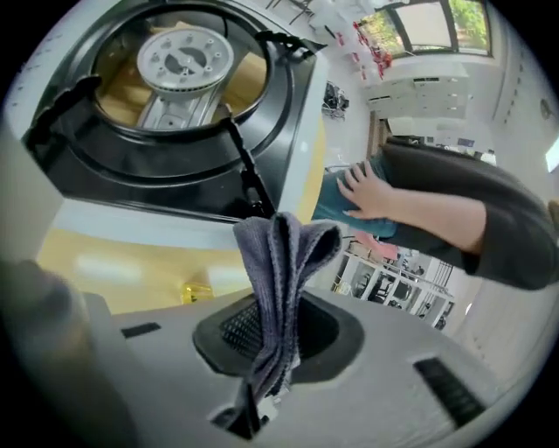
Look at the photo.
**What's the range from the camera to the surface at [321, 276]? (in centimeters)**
It's about 194.9 centimeters away.

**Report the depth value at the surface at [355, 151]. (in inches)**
It's about 65.6 inches away.

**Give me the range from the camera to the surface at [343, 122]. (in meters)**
I'd say 1.359 meters.

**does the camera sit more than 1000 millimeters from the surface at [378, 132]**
yes

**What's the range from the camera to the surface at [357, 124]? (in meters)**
It's 1.575 meters away.

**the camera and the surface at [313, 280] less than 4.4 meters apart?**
yes

